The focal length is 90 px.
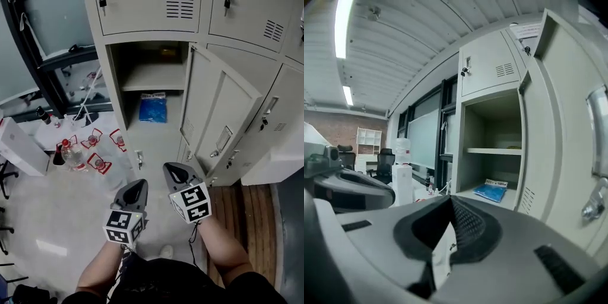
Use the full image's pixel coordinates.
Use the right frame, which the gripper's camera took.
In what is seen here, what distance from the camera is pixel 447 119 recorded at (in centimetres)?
154.3

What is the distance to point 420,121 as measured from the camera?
219.4cm

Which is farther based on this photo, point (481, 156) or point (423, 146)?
point (423, 146)

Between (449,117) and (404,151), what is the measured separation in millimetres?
976

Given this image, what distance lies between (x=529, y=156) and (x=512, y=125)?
0.485 m

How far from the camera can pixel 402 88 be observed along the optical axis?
6.832 ft

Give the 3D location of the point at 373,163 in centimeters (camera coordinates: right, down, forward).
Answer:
(-370.6, 52.8, 311.9)

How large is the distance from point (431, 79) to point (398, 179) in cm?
208.5

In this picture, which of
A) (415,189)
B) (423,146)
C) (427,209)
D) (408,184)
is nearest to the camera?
(427,209)

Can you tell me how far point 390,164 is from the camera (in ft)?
6.637

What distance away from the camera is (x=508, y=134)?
24.52 inches

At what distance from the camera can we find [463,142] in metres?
0.406

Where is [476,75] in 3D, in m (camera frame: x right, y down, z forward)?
(0.096, -0.354, 0.340)

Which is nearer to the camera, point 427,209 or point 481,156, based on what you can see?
point 427,209

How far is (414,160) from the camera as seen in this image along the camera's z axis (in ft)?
7.560

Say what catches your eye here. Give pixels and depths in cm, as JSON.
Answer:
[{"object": "packet", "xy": [493, 190], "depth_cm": 40.9}]

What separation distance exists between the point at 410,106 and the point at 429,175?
2.433 m

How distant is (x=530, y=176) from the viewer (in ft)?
0.647
